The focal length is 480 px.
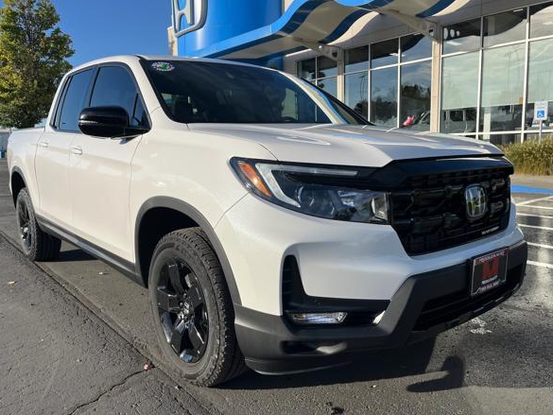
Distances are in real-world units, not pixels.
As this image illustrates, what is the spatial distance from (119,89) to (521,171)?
39.7 ft

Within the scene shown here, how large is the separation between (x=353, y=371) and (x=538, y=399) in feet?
3.09

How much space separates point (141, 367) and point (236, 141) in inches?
58.7

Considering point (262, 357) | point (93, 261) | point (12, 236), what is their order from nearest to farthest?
point (262, 357) → point (93, 261) → point (12, 236)

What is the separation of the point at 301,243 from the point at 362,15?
53.7 ft

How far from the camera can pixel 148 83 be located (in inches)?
118

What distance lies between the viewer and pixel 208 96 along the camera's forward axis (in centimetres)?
310

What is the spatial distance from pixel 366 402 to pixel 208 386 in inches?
31.7

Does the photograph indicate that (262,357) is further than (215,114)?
No

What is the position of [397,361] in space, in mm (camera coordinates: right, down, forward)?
(717, 913, 2852)

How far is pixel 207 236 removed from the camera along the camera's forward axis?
2275mm

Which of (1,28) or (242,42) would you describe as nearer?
(242,42)

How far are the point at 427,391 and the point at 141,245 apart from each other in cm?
177

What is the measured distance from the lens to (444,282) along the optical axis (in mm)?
2072

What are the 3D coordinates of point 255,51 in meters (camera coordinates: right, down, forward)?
(-0.91, -6.83, 20.97)

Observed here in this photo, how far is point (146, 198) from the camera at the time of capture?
2.65 meters

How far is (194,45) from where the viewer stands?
76.8 feet

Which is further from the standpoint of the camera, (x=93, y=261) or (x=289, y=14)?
(x=289, y=14)

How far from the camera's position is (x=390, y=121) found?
58.2ft

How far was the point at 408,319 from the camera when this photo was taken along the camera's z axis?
1.98m

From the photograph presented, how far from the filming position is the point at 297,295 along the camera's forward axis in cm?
198

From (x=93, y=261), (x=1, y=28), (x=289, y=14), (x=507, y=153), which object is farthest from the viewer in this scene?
(x=1, y=28)

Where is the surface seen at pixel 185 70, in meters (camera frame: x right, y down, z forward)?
(-0.62, -0.93, 3.26)
